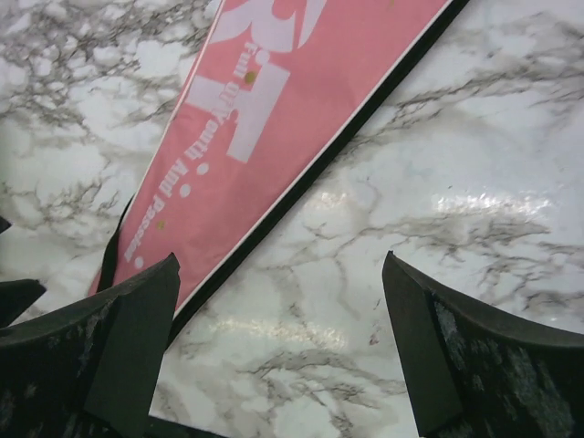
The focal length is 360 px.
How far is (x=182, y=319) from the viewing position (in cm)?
32.8

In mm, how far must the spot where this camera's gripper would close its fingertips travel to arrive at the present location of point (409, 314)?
55

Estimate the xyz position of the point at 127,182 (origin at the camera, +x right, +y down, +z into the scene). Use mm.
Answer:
(-174, -40, 370)

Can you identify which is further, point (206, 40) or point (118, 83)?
point (118, 83)

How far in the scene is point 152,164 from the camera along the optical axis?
33.6 centimetres

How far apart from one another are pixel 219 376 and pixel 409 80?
0.308 m

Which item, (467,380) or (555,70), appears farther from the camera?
(555,70)

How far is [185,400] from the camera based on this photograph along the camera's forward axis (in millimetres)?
337

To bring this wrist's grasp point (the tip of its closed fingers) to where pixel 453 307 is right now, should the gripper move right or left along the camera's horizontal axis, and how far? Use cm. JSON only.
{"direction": "right", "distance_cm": 4.7}

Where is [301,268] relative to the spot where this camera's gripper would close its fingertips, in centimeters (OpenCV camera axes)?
(1.2, 2.2, 16.2)

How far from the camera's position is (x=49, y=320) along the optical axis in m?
0.086

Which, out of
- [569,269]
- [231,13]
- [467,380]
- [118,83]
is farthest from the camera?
[118,83]

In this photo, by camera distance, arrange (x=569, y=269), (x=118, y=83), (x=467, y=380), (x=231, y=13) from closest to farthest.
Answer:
(x=467, y=380), (x=569, y=269), (x=231, y=13), (x=118, y=83)

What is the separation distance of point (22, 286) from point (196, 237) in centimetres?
13.0

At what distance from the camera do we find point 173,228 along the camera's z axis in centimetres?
31.0

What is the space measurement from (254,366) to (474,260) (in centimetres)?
20.6

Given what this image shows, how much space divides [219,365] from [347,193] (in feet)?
0.639

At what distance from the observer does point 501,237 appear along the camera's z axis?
267mm

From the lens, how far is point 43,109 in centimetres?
41.2

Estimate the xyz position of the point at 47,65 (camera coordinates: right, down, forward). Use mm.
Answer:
(-288, -182, 413)

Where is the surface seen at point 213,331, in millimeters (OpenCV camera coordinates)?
(-76, 103, 332)

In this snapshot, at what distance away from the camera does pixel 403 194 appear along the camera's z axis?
0.949 ft

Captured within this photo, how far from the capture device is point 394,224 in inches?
11.42

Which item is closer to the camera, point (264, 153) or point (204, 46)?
point (264, 153)

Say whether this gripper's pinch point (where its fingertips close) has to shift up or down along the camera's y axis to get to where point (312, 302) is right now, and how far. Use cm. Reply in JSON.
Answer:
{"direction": "down", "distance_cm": 5.0}

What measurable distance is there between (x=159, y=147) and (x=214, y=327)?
17.7 cm

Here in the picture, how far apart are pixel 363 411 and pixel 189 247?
197 millimetres
